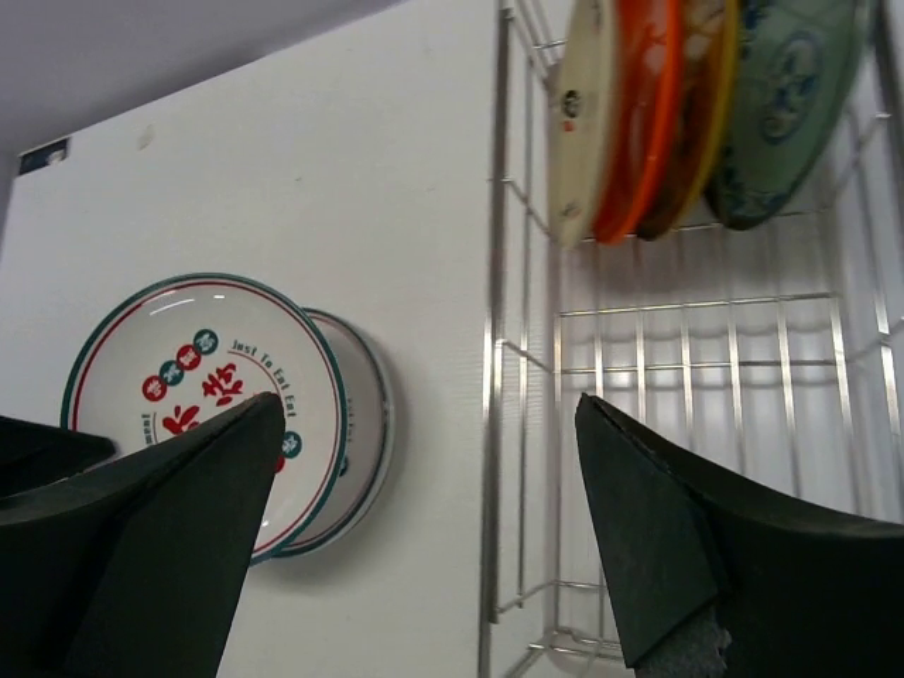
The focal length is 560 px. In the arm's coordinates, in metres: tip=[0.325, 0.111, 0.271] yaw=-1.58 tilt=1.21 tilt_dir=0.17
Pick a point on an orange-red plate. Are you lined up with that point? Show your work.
Orange-red plate: pixel (643, 112)
Spot straight below the gripper: (602, 468)
Gap right in the image ≈ 0.057 m
Gap up in the image ≈ 0.157 m
Image right, in the arm's axes = (cos(yaw), sin(yaw)) = (cos(-1.58), sin(-1.58)) = (-0.009, -1.000)
Image up, in the arm's axes = (-sin(yaw), cos(yaw)) = (1.000, -0.009)
Move = gap right × image right + gap up × image up = 0.057 × (-0.009, -1.000) + 0.157 × (1.000, -0.009) = (0.156, -0.058) m
Target = tip + move = (0.325, 0.111) + (0.156, -0.058) = (0.481, 0.053) m
Distance to move = √(0.156² + (-0.058)²) = 0.166 m
Lined up (within 0.02 m)? 0.166 ≥ 0.02, so no
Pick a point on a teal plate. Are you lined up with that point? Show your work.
Teal plate: pixel (784, 99)
Spot straight below the gripper: (602, 468)
Gap right in the image ≈ 0.124 m
Gap up in the image ≈ 0.181 m
Image right, in the arm's axes = (cos(yaw), sin(yaw)) = (cos(-1.58), sin(-1.58)) = (-0.009, -1.000)
Image up, in the arm's axes = (-sin(yaw), cos(yaw)) = (1.000, -0.009)
Move = gap right × image right + gap up × image up = 0.124 × (-0.009, -1.000) + 0.181 × (1.000, -0.009) = (0.180, -0.126) m
Target = tip + move = (0.325, 0.111) + (0.180, -0.126) = (0.505, -0.015) m
Distance to move = √(0.180² + (-0.126)²) = 0.220 m
Lined up (within 0.02 m)? 0.220 ≥ 0.02, so no
